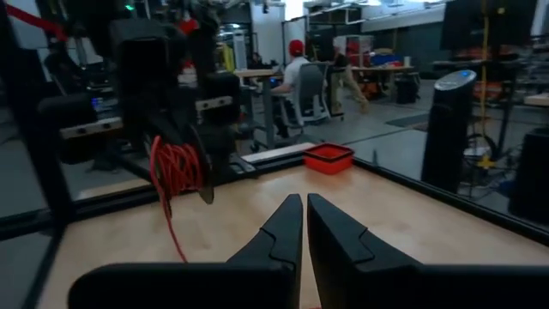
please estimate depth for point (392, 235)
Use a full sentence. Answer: Point (392, 235) lies at roughly 19.4 in from the camera.
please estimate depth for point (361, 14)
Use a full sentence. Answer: Point (361, 14) lies at roughly 217.9 in from the camera.
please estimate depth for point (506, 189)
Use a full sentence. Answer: Point (506, 189) lies at roughly 83.7 in from the camera.
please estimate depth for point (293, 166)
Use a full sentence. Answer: Point (293, 166) lies at roughly 32.8 in from the camera.
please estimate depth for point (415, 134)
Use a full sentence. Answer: Point (415, 134) lies at roughly 153.2 in from the camera.
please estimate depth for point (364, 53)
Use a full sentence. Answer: Point (364, 53) lies at roughly 220.7 in from the camera.
